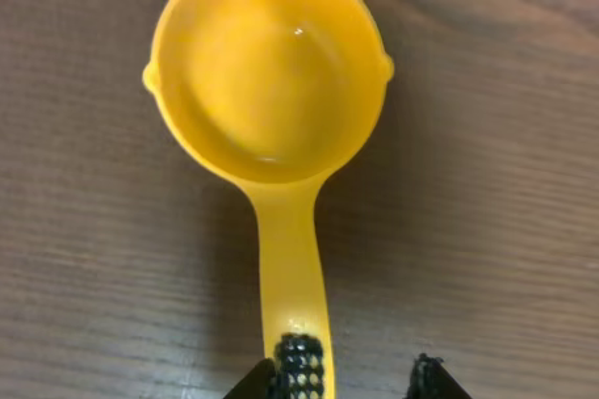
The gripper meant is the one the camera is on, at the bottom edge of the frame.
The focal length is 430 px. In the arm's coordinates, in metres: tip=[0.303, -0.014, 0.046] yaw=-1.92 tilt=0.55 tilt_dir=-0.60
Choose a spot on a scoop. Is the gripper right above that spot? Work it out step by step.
Scoop: pixel (268, 72)
Going straight down, the gripper lands at: (332, 357)
Error right in the picture ≈ -0.021 m
Error up in the picture ≈ 0.093 m
Picture right, in the arm's axes = (cos(yaw), sin(yaw)) = (cos(-1.92), sin(-1.92)) = (-0.342, -0.940)
Picture up, in the arm's axes = (-sin(yaw), cos(yaw)) = (0.940, -0.342)
Move = error right * picture right + error up * picture up = -0.021 * (-0.342, -0.940) + 0.093 * (0.940, -0.342) = (0.095, -0.012) m
Goal = tip + move = (0.303, -0.014) + (0.095, -0.012) = (0.398, -0.026) m
Distance to move = sqrt(0.095^2 + (-0.012)^2) = 0.096 m
Lined up (within 0.02 m)? 0.096 >= 0.02, so no
